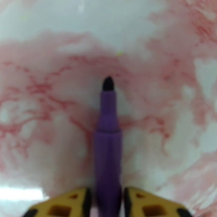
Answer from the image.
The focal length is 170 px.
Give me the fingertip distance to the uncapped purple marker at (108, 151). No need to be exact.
About 0.03 meters straight-line.

